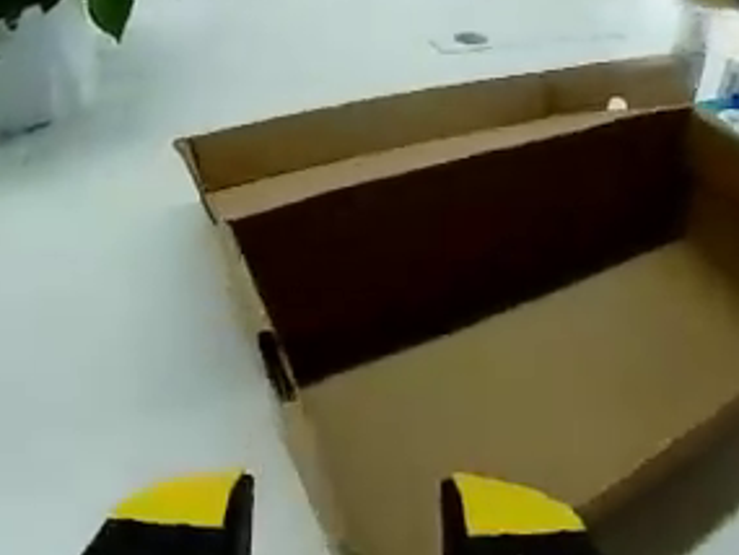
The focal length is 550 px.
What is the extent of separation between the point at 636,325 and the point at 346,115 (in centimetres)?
23.6

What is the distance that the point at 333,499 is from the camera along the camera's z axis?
0.135 m

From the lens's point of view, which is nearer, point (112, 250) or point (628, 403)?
point (628, 403)

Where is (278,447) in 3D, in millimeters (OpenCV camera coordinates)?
(-41, 78, 240)

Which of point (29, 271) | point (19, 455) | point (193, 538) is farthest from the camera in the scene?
point (29, 271)

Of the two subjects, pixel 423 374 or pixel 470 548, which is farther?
pixel 423 374

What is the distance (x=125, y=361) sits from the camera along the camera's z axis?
272mm

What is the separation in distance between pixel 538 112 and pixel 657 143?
5.76 inches

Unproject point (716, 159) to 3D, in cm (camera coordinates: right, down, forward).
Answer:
(21.4, -6.7, 28.1)

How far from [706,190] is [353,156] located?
0.242m

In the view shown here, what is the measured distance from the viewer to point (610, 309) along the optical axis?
0.950 feet

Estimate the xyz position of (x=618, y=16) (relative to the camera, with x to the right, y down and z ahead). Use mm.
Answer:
(370, -371, 675)

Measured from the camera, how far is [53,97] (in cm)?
45.6

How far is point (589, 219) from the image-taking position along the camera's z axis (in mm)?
302

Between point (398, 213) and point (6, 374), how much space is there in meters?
0.237

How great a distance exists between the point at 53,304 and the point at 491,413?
10.29 inches

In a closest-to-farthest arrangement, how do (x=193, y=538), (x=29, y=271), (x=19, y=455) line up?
(x=193, y=538) < (x=19, y=455) < (x=29, y=271)

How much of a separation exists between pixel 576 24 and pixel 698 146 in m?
0.436

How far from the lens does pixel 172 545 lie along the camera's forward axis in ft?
0.265

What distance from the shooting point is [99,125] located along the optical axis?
1.508 feet

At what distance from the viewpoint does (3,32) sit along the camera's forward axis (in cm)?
36.6

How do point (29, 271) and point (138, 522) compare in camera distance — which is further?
point (29, 271)

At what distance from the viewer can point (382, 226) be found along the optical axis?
244 millimetres
